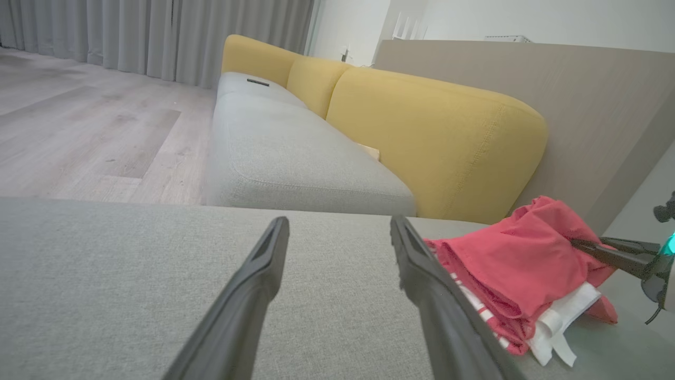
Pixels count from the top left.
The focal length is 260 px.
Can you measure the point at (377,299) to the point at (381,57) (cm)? Roughly 183.2 cm.
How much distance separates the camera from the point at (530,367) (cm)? Approximately 24.7 cm.
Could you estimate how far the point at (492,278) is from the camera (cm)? That's 29.9 cm.
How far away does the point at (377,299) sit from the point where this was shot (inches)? Maybe 10.6 in.
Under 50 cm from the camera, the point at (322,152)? No
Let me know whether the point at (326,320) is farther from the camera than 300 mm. No
